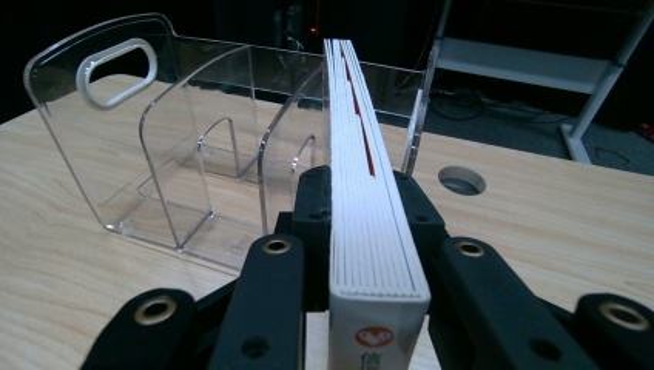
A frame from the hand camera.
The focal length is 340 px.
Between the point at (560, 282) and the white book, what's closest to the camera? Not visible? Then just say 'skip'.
The white book.

